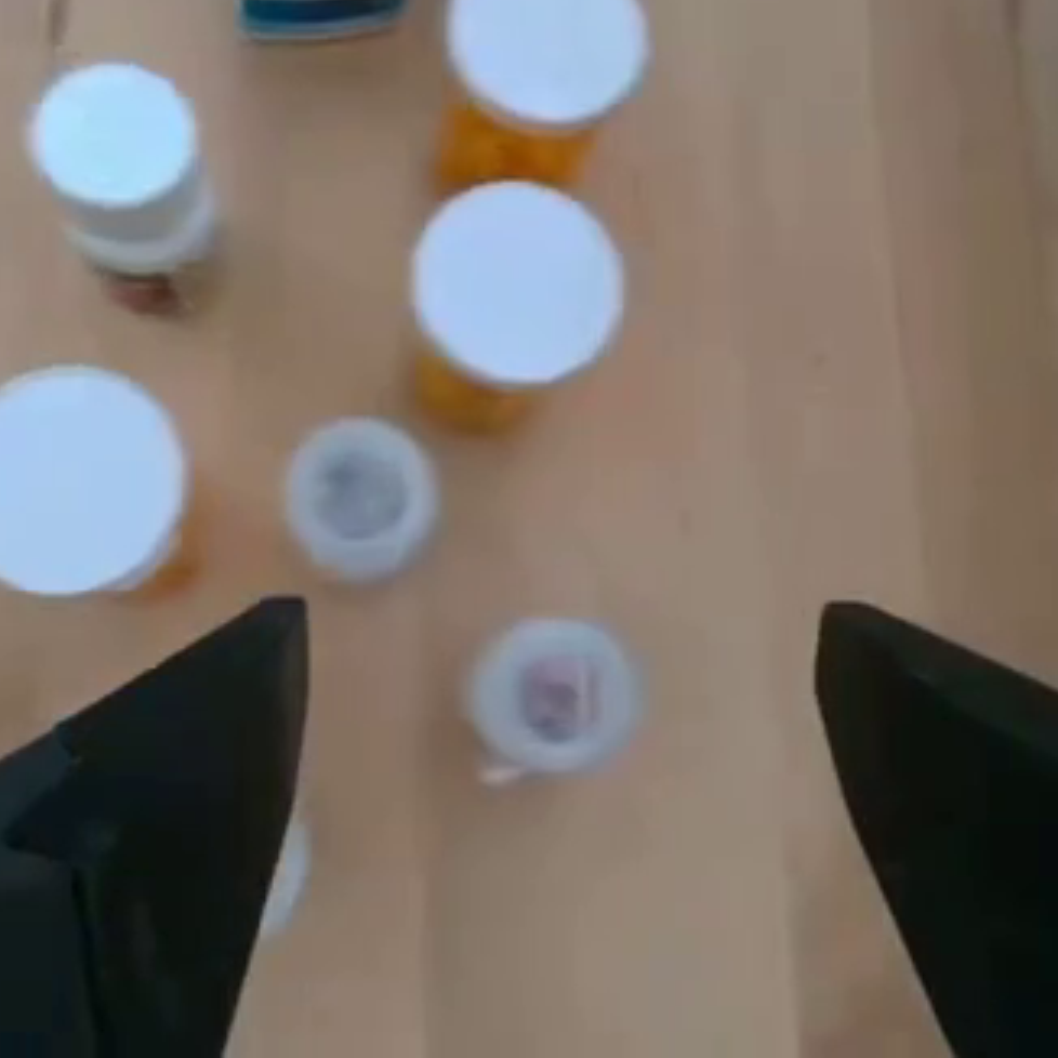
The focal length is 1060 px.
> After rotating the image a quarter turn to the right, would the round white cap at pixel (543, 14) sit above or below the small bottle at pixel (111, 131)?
below
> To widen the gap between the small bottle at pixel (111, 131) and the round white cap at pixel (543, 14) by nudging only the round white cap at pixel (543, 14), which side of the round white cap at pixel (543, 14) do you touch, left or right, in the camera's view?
left
